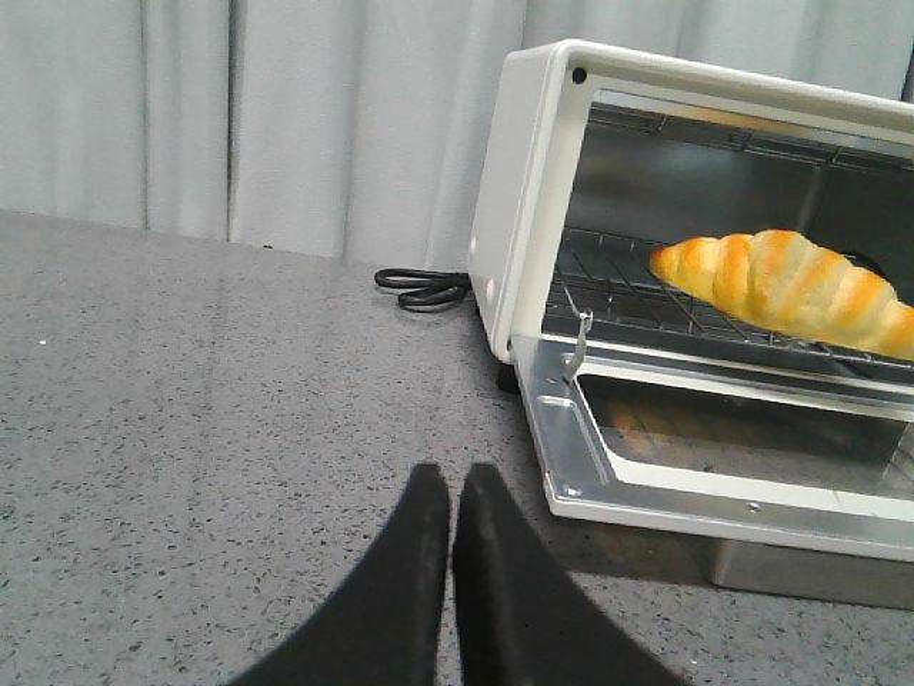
1. What is the projected distance from the fingertips to the bread near 786,287 along the approach direction?
0.257 meters
2. What is the projected distance from the fingertips to the oven near 521,199 along the approach direction?
0.287 meters
3. Should the hand be moved left or right to match up with the bread near 786,287?
right
4. what's the side-to-side gap from the fingers to the oven near 521,199
right by 0.040 meters
